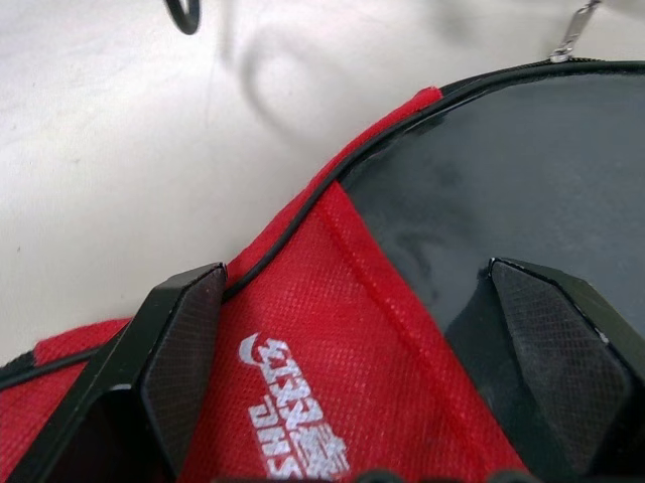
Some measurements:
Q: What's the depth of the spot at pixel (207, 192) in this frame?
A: Looks like 14.3 cm.
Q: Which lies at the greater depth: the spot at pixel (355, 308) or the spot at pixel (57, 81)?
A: The spot at pixel (57, 81) is deeper.
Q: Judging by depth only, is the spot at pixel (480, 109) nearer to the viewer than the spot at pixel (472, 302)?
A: No
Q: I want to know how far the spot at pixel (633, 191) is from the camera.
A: About 11.4 cm from the camera.
